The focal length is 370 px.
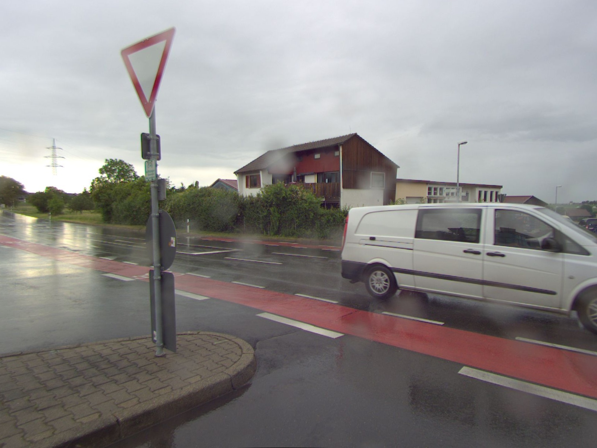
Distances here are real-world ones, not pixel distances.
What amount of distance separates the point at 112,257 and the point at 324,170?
2804cm

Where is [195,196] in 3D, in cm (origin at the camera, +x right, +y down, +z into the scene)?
(-865, -221, 3059)

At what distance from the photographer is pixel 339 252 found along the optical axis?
26.0ft

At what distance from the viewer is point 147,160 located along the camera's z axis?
3.49m

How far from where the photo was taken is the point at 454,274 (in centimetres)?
637

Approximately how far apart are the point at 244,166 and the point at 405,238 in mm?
33997

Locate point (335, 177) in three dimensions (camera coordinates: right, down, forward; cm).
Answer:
(354, -418, 3488)

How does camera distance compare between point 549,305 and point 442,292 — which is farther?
point 442,292

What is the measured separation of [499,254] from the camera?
236 inches

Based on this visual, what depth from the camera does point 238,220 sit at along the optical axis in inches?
1128

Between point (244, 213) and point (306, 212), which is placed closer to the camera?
point (306, 212)

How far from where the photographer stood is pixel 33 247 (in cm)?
1563

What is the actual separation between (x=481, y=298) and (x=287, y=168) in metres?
33.4

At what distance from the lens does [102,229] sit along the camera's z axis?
43492 millimetres

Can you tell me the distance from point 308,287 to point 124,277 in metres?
4.61

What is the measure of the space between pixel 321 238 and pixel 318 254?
36cm

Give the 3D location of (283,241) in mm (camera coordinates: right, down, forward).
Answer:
(-1092, 1187, 25632)

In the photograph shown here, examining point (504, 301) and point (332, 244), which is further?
point (332, 244)

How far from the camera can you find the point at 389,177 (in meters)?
36.2

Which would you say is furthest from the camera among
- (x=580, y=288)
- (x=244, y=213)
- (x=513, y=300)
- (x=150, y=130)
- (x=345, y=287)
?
(x=244, y=213)

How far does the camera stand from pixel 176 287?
25.5 feet

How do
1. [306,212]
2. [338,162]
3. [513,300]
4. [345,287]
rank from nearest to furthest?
[513,300]
[345,287]
[306,212]
[338,162]

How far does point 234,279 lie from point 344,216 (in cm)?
303
